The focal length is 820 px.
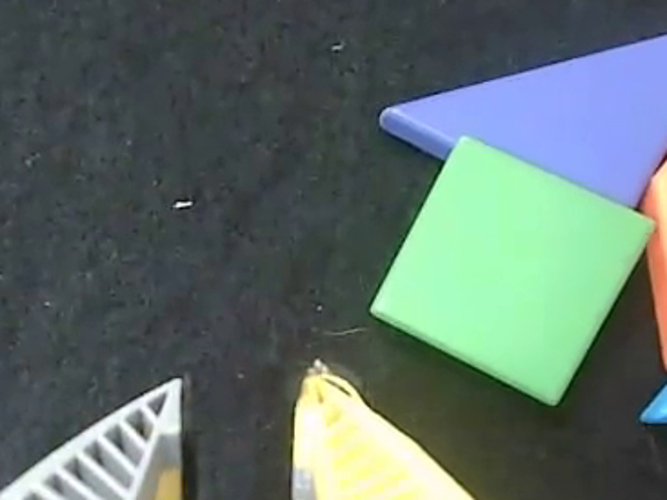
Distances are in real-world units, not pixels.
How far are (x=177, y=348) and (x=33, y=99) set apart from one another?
0.193 feet

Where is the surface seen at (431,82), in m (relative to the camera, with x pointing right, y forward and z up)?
(0.019, 0.164, 0.032)

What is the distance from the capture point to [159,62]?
0.164m

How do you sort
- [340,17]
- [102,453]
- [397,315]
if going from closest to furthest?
[102,453]
[397,315]
[340,17]

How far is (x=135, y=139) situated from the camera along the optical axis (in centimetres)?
15.9

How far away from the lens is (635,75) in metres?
0.157

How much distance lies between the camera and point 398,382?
147 millimetres

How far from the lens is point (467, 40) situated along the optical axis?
0.167 meters

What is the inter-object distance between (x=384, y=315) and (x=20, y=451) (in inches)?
2.70

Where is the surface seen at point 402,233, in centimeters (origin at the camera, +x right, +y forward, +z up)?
(1.3, 15.4, 0.3)

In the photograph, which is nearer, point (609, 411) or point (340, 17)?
point (609, 411)

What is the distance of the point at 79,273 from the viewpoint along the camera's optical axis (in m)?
0.150

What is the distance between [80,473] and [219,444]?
0.036 metres

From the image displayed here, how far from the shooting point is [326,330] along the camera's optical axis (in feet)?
0.488

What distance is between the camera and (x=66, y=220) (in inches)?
6.04

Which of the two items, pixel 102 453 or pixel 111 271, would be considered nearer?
pixel 102 453

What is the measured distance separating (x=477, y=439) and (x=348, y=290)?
3.4 cm

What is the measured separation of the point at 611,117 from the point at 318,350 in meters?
0.066

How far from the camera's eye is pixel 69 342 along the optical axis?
14.7 cm

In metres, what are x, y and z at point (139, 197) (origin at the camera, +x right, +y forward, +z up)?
(-0.037, 0.155, 0.010)

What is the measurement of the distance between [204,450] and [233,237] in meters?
0.039

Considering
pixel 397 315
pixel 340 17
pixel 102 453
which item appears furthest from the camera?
pixel 340 17

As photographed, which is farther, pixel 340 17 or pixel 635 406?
pixel 340 17
